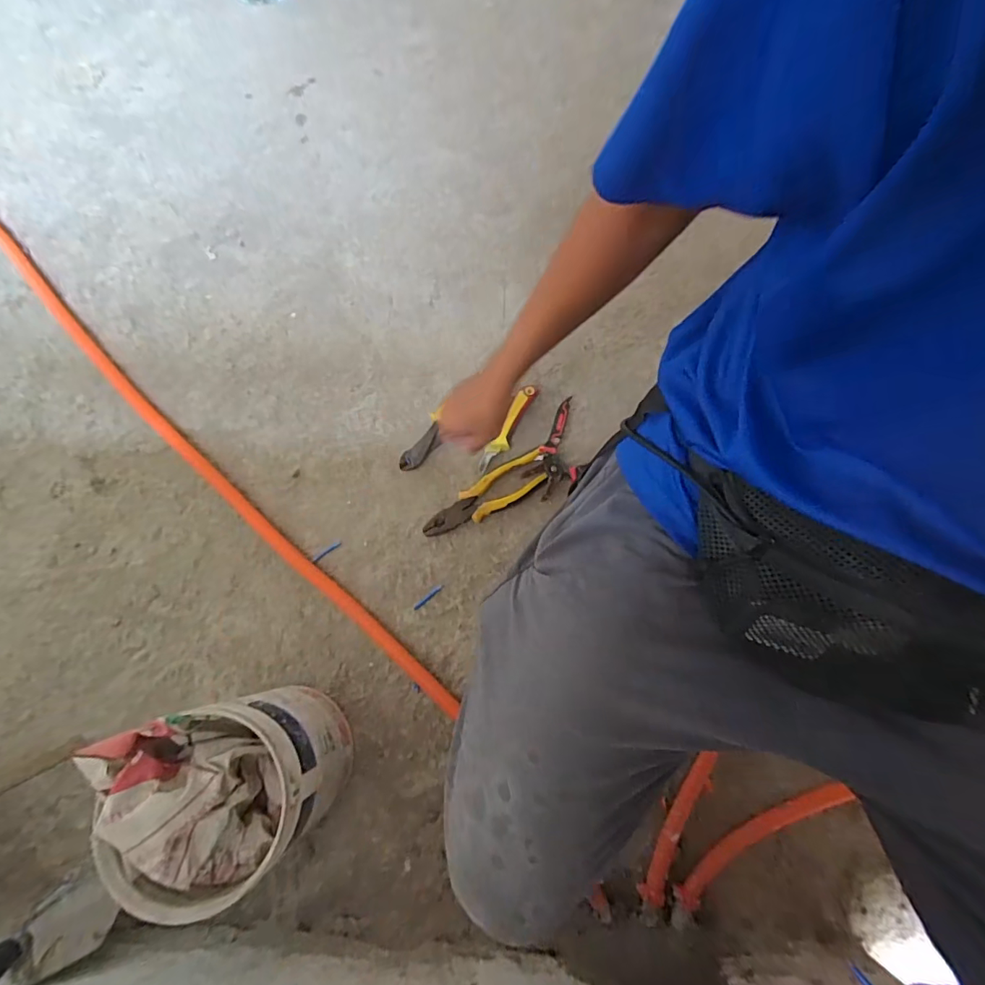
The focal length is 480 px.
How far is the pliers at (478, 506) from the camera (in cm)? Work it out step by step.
Edge pixels: (423, 533), (541, 460)
Real size across the line of sight: about 20.5 cm
Size in pixels = sqrt((541 - 423)^2 + (533 - 460)^2) = 139 px
Depth = focal length * real size / size in pixels = 480 * 20.5 / 139 = 70.8 cm
